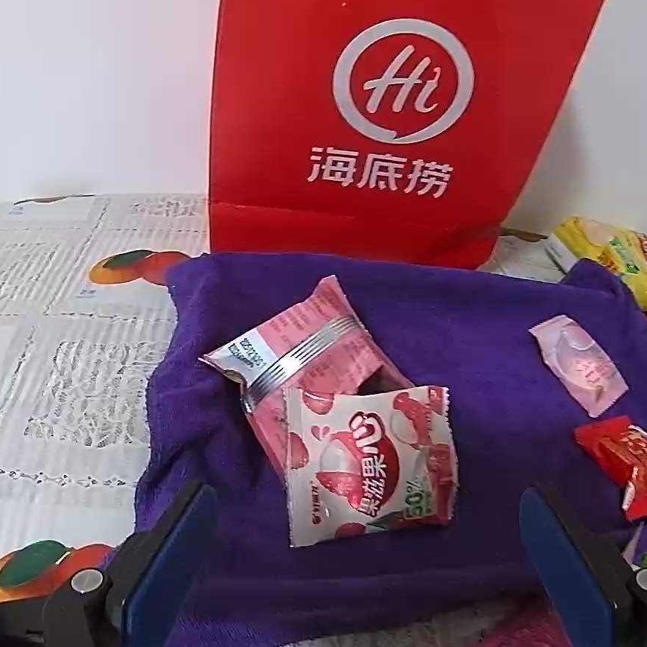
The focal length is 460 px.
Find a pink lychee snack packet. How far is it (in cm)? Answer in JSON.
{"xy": [370, 464], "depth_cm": 19.2}
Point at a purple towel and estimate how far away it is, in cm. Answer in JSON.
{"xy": [453, 327], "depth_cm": 31.0}
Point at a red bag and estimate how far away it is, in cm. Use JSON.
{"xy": [399, 48], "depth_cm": 21.5}
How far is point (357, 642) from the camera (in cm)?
16.2
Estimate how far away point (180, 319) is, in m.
0.233
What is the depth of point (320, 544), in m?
0.184
